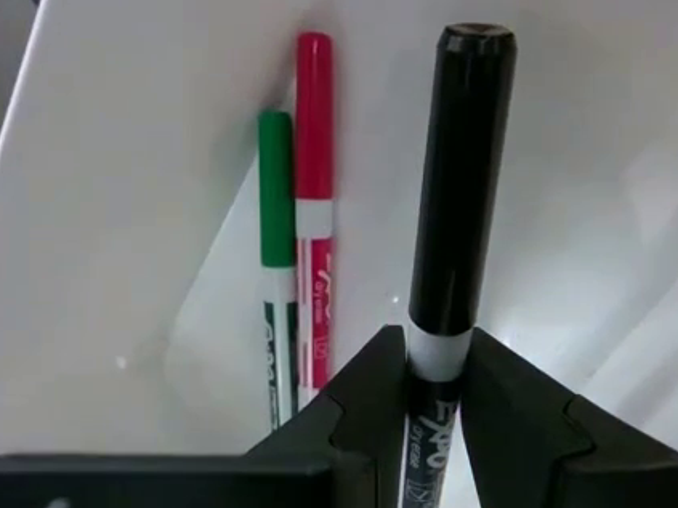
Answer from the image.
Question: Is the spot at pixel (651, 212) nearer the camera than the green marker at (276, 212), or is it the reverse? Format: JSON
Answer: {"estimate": "spot at pixel (651, 212)"}

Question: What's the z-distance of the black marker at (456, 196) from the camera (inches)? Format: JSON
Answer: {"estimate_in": 2.9}

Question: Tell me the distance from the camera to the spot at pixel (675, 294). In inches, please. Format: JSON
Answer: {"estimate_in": 5.1}

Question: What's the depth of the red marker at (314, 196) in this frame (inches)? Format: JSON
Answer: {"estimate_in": 6.1}

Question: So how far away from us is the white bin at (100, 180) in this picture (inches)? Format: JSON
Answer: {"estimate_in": 4.9}

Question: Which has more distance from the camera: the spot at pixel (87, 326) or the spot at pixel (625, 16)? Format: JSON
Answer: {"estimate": "spot at pixel (87, 326)"}

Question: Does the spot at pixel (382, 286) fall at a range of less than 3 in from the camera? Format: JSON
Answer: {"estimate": false}

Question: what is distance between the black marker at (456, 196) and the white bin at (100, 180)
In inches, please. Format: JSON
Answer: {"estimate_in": 3.4}

